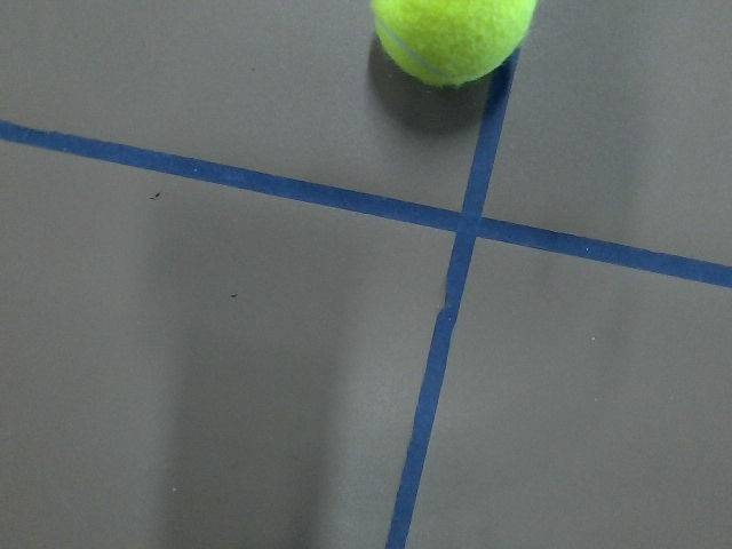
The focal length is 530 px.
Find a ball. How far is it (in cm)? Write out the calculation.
Location: (446, 42)
Endpoints: (381, 42), (519, 42)
Size in the image = 519 - 381 = 138 px
Actual size: about 5.7 cm
Distance from the camera = focal length * actual size / size in the image = 530 * 5.7 / 138 = 21.9 cm
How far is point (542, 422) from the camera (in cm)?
27.0
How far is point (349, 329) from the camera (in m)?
0.273
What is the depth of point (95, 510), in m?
0.294
